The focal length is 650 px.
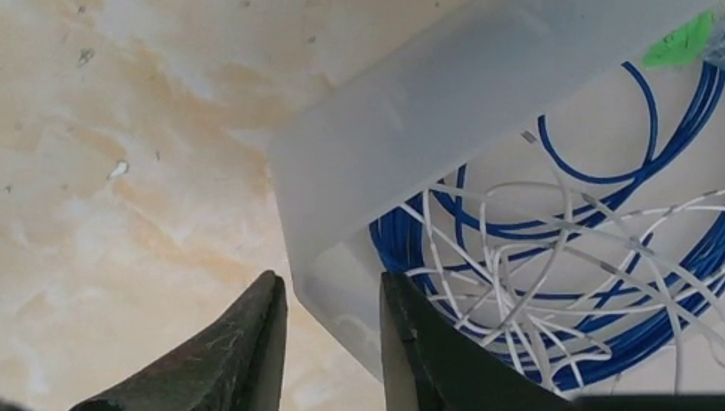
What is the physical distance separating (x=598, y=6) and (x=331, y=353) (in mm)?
136

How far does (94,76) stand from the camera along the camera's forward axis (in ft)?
0.49

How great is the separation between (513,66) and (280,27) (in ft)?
0.19

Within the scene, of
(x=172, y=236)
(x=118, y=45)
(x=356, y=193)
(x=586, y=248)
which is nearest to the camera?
(x=356, y=193)

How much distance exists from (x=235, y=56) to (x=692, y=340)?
0.20 metres

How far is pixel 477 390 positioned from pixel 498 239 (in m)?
0.12

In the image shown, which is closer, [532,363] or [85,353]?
[85,353]

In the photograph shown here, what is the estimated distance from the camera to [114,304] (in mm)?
185

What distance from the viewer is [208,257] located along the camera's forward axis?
0.18 m

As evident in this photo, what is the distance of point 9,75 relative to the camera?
0.478 ft

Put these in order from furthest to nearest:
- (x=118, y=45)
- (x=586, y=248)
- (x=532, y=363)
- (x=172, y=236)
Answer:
(x=532, y=363) > (x=586, y=248) > (x=172, y=236) > (x=118, y=45)

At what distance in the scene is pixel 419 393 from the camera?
0.08 metres

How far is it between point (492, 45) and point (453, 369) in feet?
0.26

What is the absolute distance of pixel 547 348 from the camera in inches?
9.03

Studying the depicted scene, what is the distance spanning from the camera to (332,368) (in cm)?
21.8

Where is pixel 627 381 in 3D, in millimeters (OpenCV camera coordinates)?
(101, 68, 250)

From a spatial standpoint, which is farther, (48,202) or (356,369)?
(356,369)

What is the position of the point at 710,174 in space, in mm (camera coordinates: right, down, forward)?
(109, -10, 203)

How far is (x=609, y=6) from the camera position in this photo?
0.13 m

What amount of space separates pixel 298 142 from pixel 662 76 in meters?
0.10

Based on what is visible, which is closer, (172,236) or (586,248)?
(172,236)

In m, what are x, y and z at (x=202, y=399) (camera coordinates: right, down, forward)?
(-0.019, 0.023, 0.077)

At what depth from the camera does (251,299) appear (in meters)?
0.12
